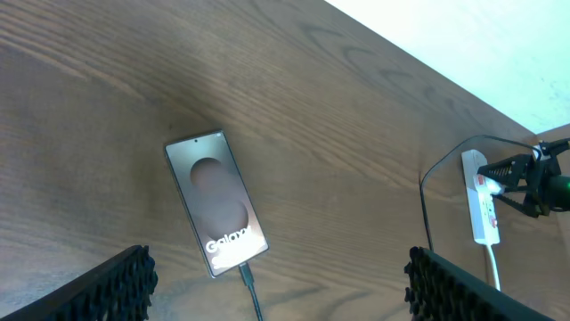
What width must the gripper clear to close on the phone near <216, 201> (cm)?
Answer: Just about 7.4 cm.
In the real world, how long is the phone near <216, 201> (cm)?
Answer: It measures roughly 16.0 cm.
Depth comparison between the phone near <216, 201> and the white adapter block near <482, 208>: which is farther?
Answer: The white adapter block, I'd say.
